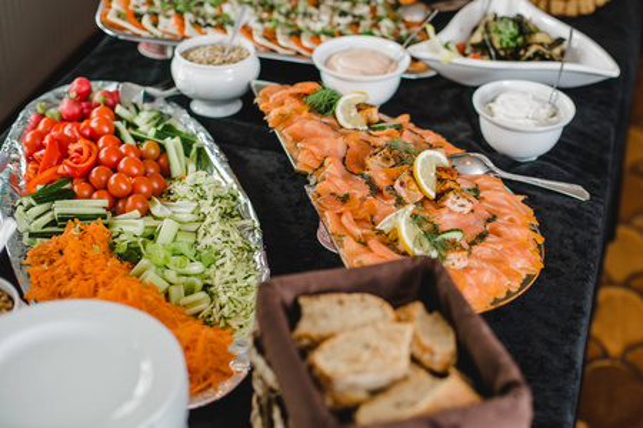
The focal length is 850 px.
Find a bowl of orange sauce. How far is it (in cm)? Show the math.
Pixel: (362, 66)
Opposite edges: (313, 57), (403, 72)
Size in pixels = √((403 - 313)² + (72 - 57)²) = 91 px
Actual size ≈ 13.6 cm
Distance from the camera = focal length × actual size / size in pixels = 850 × 13.6 / 91 = 127.0 cm
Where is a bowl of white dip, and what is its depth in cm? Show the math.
Pixel: (522, 117)
Opposite edges: (473, 106), (566, 124)
Size in pixels = √((566 - 473)² + (124 - 106)²) = 95 px
Actual size ≈ 13.4 cm
Distance from the camera = focal length × actual size / size in pixels = 850 × 13.4 / 95 = 119.9 cm
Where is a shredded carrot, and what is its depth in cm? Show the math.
Pixel: (115, 283)
Opposite edges: (40, 243), (232, 371)
Size in pixels = √((232 - 40)² + (371 - 243)²) = 231 px
Actual size ≈ 23.8 cm
Distance from the camera = focal length × actual size / size in pixels = 850 × 23.8 / 231 = 87.6 cm
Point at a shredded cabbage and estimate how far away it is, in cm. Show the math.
Pixel: (225, 250)
Opposite edges: (203, 171), (245, 335)
Size in pixels = √((245 - 203)² + (335 - 171)²) = 169 px
Actual size ≈ 18.9 cm
Distance from the camera = focal length × actual size / size in pixels = 850 × 18.9 / 169 = 95.1 cm
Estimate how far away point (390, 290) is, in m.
0.754
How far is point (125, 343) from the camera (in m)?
0.713
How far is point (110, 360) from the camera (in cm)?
70.4
